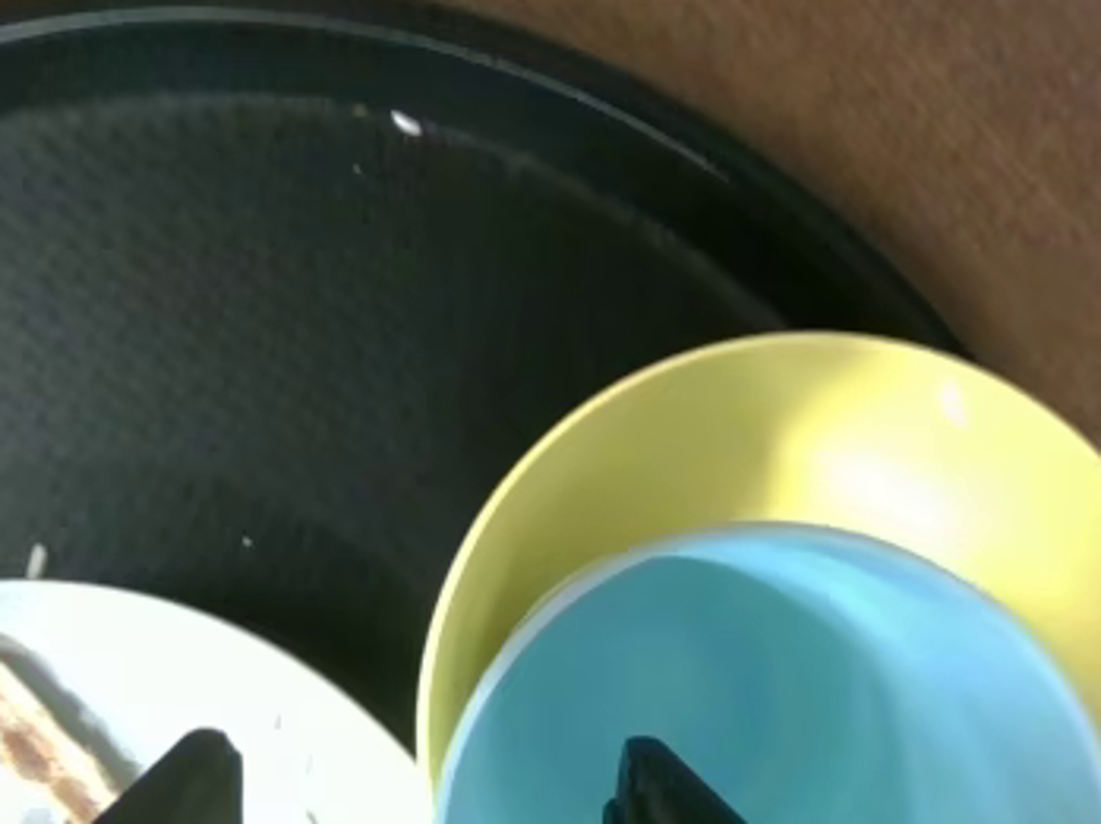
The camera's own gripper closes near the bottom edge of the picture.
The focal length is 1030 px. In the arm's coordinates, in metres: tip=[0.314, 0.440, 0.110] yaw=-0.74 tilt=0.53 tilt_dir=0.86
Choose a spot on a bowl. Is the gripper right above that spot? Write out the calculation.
Bowl: pixel (850, 430)
Going straight down, the gripper lands at: (425, 680)
Gap right in the picture ~ 0.069 m
Gap up in the picture ~ 0.039 m
Picture right, in the arm's axes = (cos(yaw), sin(yaw)) = (cos(-0.74), sin(-0.74)) = (0.738, -0.674)
Picture up, in the arm's axes = (-sin(yaw), cos(yaw)) = (0.674, 0.738)
Move = gap right * picture right + gap up * picture up = 0.069 * (0.738, -0.674) + 0.039 * (0.674, 0.738) = (0.077, -0.018) m
Goal = tip + move = (0.314, 0.440) + (0.077, -0.018) = (0.391, 0.422) m
Length of the move = sqrt(0.077**2 + (-0.018)**2) = 0.079 m
Lined up (within 0.02 m)? 0.079 >= 0.02, so no
